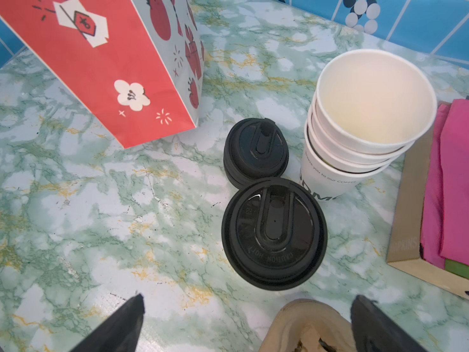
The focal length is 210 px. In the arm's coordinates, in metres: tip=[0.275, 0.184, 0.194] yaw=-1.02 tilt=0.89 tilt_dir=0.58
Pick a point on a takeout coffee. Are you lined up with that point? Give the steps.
Takeout coffee: at (273, 232)
Where the gripper would land if it went straight down: (248, 294)
Error right in the picture ~ 0.022 m
Error up in the picture ~ 0.044 m
Picture right, in the arm's axes = (cos(yaw), sin(yaw)) = (cos(-1.02), sin(-1.02)) = (0.523, -0.852)
Picture up, in the arm's axes = (-sin(yaw), cos(yaw)) = (0.852, 0.523)
Move = error right * picture right + error up * picture up = 0.022 * (0.523, -0.852) + 0.044 * (0.852, 0.523) = (0.049, 0.004) m
New position = tip + move = (0.275, 0.184) + (0.049, 0.004) = (0.324, 0.188) m
Distance to move = sqrt(0.049**2 + 0.004**2) = 0.049 m
Lined up (within 0.02 m)? 0.049 >= 0.02, so no
